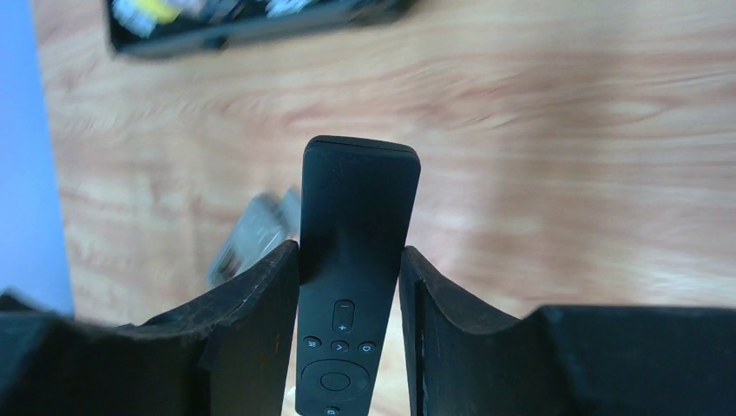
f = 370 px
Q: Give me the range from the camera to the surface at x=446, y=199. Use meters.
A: The distance between the lens and the surface at x=446, y=199 is 0.251 meters.
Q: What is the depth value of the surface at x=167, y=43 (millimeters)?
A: The surface at x=167, y=43 has a depth from the camera of 331 millimeters.
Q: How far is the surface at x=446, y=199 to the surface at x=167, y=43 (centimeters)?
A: Taking depth into account, the surface at x=446, y=199 and the surface at x=167, y=43 are 28.3 centimeters apart.
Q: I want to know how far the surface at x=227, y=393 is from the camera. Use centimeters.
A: Measured from the camera, the surface at x=227, y=393 is 7.1 centimeters away.
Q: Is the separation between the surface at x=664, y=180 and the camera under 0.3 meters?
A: Yep
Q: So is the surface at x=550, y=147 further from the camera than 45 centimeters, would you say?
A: Nope
